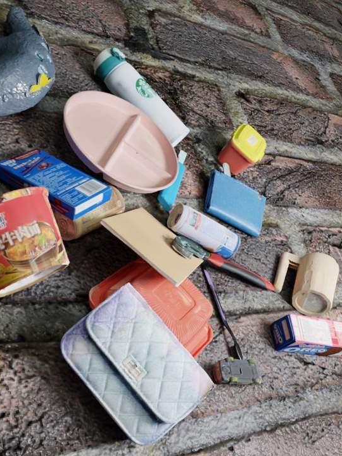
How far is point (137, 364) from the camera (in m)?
0.750
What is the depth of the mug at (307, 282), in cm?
116.9
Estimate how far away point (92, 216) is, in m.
0.892
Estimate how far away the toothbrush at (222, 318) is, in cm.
102.1
